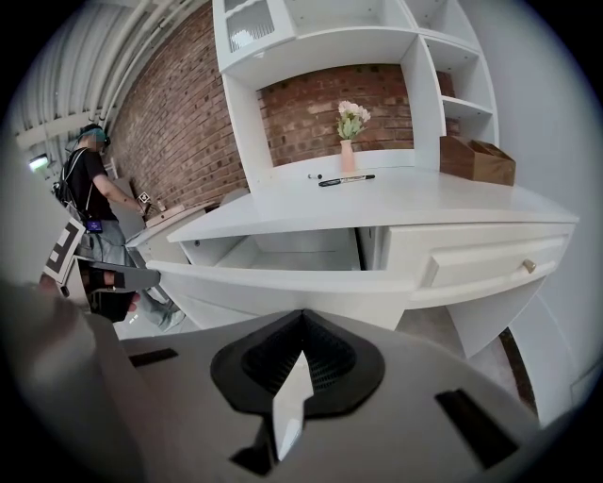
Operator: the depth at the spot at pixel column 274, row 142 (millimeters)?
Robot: 686 millimeters.
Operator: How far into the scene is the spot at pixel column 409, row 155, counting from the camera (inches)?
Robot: Roughly 19.8 inches from the viewpoint.
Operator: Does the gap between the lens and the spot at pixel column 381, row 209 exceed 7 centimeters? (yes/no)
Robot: Yes.
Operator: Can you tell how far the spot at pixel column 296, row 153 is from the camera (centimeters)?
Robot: That's 69.4 centimeters.
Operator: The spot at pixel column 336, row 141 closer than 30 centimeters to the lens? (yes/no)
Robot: No.
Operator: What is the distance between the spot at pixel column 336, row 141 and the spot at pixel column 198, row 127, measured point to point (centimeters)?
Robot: 93.4 centimeters
